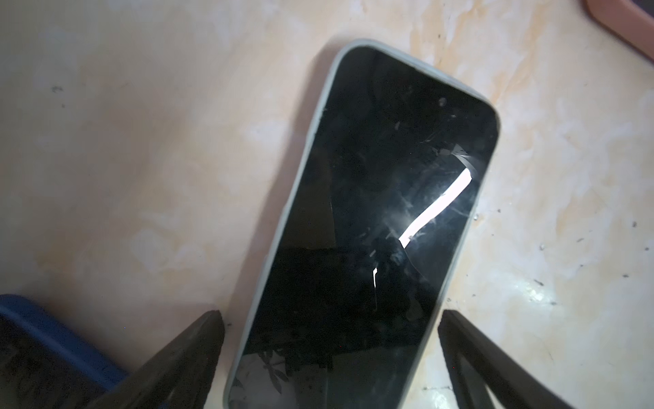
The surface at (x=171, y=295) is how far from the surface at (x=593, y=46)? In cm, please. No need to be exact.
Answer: about 22 cm
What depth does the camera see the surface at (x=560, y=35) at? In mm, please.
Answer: about 105 mm
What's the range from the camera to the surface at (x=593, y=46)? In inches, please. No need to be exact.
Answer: about 4 in
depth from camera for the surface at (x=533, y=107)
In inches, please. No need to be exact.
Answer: about 4 in
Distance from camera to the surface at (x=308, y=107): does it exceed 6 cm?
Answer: yes
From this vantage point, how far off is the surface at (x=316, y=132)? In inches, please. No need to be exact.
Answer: about 3 in
